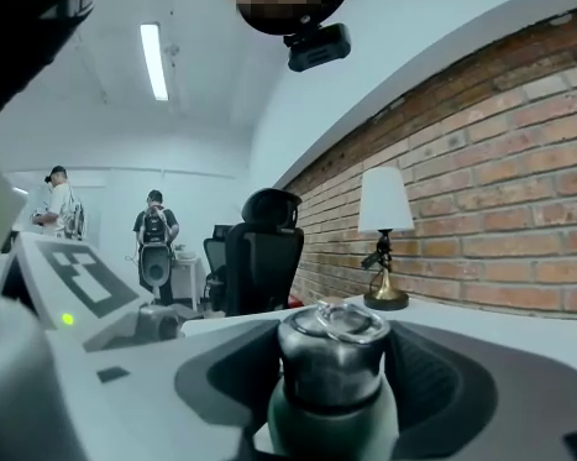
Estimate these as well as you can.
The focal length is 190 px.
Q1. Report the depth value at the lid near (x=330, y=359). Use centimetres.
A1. I'd say 7cm.

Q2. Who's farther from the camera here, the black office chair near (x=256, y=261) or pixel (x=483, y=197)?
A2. Probably the black office chair near (x=256, y=261).

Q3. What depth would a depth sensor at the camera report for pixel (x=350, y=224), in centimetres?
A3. Close to 79cm.

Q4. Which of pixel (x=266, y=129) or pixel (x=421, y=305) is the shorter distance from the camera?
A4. Pixel (x=421, y=305), I think.

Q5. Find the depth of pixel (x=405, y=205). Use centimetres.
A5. Depth: 41cm.

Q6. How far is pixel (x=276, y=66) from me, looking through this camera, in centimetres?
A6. That's 184cm.

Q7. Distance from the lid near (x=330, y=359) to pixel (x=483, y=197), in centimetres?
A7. My estimate is 51cm.

